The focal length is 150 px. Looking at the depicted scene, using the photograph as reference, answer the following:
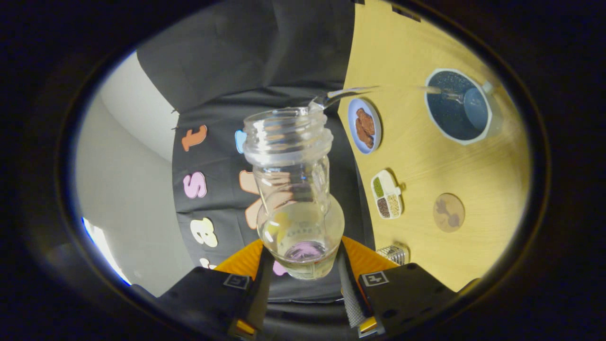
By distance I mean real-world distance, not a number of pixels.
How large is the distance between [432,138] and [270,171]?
280 mm

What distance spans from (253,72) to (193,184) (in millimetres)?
937

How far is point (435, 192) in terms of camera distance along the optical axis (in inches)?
8.43

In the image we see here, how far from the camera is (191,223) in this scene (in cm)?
80.1

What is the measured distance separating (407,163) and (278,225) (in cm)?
32.3

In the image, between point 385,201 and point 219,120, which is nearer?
point 385,201

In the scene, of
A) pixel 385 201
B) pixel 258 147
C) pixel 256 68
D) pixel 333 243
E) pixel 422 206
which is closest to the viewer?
pixel 258 147

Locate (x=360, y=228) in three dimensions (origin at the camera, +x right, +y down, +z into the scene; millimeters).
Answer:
(264, 296, 700)

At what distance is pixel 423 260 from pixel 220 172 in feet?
3.41

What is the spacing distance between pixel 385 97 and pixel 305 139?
0.37m

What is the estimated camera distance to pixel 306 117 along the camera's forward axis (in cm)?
6.8

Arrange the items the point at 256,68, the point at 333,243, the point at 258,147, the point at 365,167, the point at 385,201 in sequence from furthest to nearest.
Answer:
1. the point at 256,68
2. the point at 365,167
3. the point at 385,201
4. the point at 333,243
5. the point at 258,147

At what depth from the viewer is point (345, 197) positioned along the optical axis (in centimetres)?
73.9

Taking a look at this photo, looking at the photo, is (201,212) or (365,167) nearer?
(365,167)

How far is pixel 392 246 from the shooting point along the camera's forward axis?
0.34 metres

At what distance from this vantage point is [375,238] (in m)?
0.51

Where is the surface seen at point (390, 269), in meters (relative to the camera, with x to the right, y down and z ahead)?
(0.051, 0.066, 0.068)

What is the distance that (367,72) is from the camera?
324mm

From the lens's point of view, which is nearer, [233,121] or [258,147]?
[258,147]

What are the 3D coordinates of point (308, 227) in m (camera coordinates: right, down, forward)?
(0.000, 0.036, 0.092)

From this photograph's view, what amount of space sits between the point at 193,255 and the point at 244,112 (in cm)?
125.4

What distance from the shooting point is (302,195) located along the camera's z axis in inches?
3.34

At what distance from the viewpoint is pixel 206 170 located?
859 mm
